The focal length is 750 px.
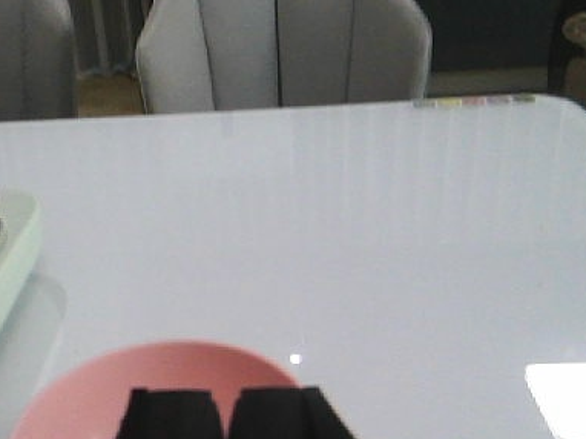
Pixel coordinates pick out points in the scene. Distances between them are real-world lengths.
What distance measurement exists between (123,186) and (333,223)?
0.22 meters

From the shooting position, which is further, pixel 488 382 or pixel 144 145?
pixel 144 145

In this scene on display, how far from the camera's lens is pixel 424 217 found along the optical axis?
25.57 inches

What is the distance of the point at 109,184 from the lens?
2.382 ft

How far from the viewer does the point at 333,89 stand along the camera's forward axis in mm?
1321

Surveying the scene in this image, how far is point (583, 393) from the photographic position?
44.0 centimetres

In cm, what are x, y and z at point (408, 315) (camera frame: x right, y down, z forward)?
(7.6, 6.4, 51.3)

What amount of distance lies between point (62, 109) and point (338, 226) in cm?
99.4

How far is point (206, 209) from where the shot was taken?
0.67 m

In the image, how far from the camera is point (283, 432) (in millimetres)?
101

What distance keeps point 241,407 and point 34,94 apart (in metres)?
1.52

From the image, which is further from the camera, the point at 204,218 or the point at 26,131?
the point at 26,131

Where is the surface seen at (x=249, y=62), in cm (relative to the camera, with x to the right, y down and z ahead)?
(-7.6, -27.2, 131.6)

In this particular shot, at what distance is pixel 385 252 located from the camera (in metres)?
0.59

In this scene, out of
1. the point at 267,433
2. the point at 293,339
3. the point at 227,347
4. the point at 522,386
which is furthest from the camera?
the point at 293,339

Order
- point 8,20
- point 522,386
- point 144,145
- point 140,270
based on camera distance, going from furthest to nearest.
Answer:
point 8,20
point 144,145
point 140,270
point 522,386

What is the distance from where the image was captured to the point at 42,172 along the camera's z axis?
0.76 m

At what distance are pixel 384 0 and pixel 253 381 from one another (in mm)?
982

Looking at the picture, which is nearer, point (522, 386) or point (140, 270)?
point (522, 386)

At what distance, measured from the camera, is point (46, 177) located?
2.443 ft

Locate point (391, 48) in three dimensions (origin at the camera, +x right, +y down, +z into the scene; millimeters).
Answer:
(156, -273, 1242)

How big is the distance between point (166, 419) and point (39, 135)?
2.697 ft

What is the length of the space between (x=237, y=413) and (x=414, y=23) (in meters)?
1.17
